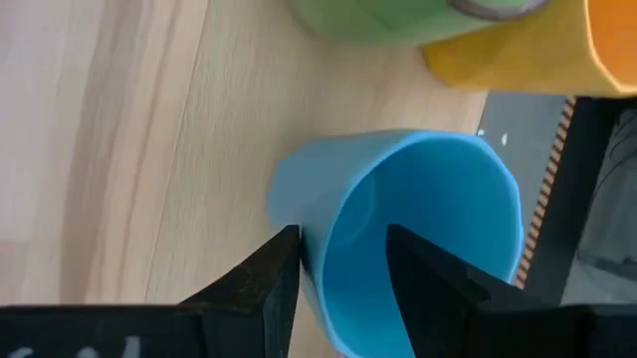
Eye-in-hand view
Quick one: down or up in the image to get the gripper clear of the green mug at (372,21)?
down
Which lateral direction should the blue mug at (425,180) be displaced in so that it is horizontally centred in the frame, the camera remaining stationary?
left
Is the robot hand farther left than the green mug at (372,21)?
yes
